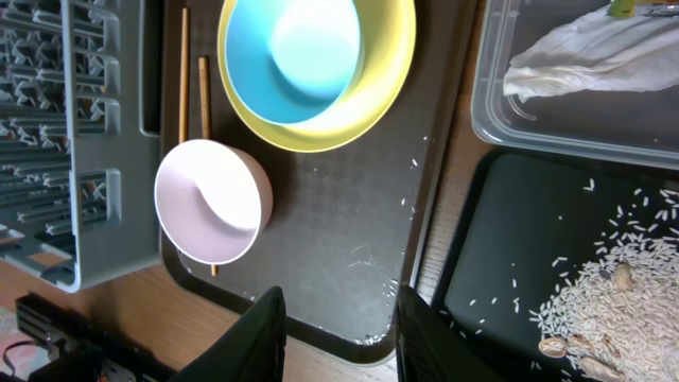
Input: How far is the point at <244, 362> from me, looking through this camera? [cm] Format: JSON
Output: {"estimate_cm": 6.5}
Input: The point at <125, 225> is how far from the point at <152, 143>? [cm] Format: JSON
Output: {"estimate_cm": 9.5}
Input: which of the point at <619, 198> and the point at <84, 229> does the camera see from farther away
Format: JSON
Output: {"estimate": "point at <84, 229>"}
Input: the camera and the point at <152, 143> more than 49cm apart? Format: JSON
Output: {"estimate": false}
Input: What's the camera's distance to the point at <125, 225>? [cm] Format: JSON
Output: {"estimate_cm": 37.7}
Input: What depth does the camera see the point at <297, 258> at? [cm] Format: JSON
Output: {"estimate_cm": 35.3}
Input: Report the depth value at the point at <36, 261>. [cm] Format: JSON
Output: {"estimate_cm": 39.0}
